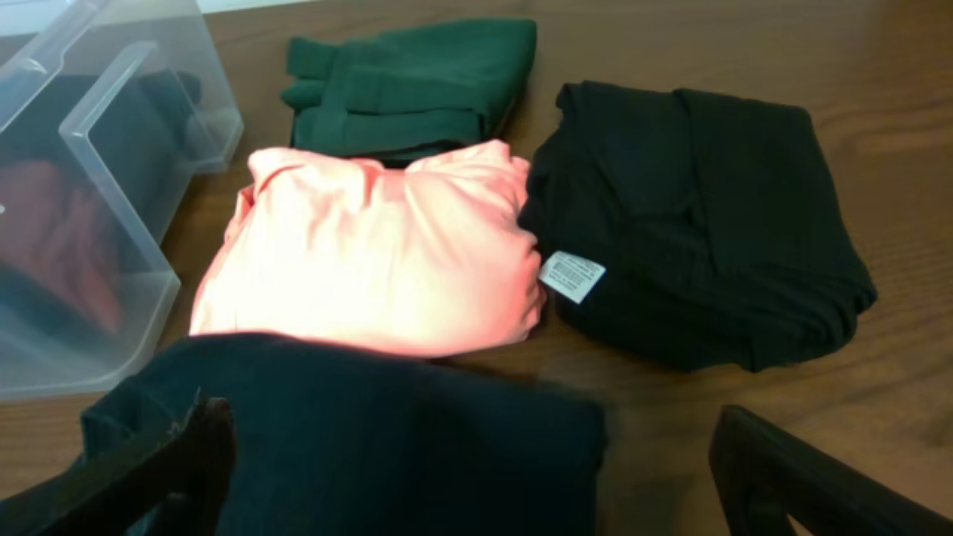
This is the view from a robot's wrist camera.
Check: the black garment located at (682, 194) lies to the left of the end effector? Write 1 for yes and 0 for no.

0

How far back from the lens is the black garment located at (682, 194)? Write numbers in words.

Nine inches

